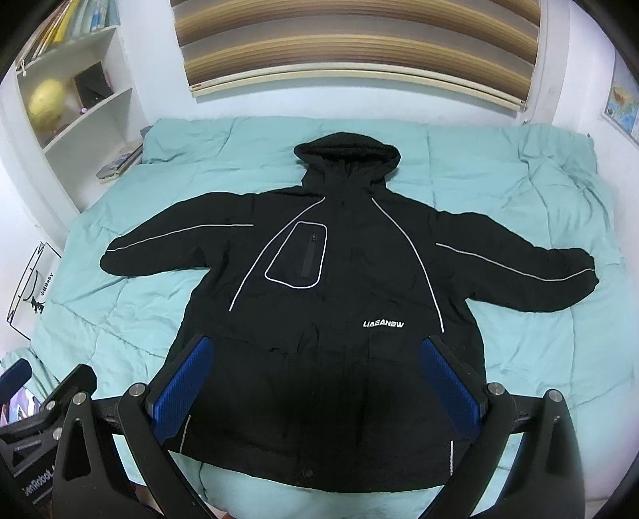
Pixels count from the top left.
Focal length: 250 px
How much distance separates the camera from the black hooded jacket at (343, 287) in centimetres?
45.2 cm

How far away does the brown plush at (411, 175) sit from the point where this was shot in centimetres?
No brown plush in this image

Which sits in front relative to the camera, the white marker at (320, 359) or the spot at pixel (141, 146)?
Not in the image

Where in the image can you see the teal quilt?
(519, 191)

